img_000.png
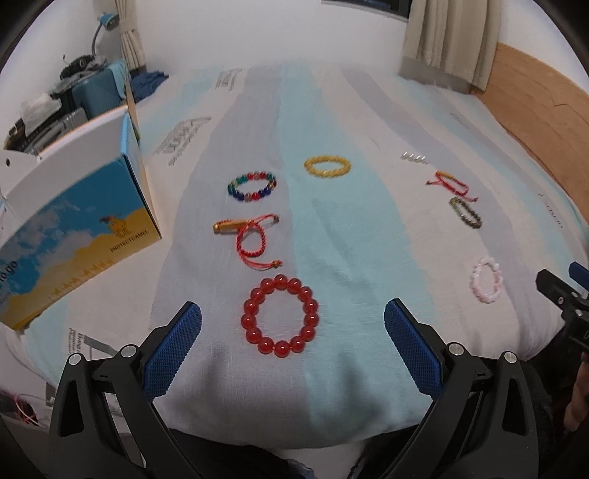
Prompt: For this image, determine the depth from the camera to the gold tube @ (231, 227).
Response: 239 millimetres.

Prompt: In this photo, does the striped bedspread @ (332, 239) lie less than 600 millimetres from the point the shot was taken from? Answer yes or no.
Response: Yes.

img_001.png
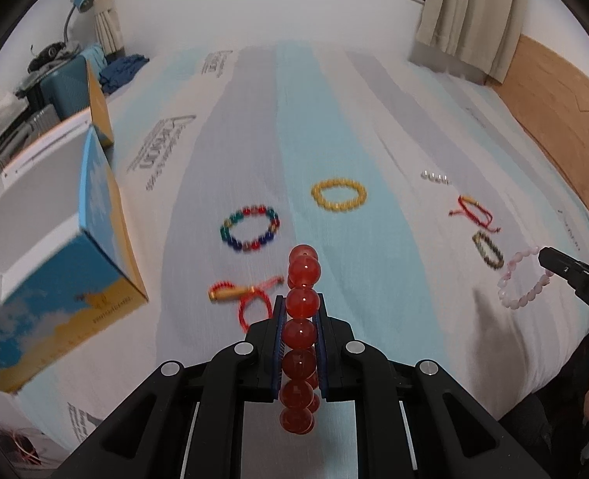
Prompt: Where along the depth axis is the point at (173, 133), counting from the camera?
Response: 398 millimetres.

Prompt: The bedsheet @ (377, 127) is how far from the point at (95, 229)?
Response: 509 millimetres.

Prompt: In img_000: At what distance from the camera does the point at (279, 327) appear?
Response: 188 millimetres.

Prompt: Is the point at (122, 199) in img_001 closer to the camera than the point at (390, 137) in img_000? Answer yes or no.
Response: Yes.

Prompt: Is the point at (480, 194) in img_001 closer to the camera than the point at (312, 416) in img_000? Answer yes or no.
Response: No.

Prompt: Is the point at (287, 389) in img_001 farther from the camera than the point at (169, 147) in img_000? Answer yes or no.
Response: No.

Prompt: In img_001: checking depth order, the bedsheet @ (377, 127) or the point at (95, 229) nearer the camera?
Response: The point at (95, 229).

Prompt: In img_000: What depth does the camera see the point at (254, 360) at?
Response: 168 millimetres.

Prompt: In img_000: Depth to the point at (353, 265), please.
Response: 230 millimetres.

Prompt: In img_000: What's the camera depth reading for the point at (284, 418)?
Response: 139 millimetres.

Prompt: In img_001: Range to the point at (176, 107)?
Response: 482 millimetres.

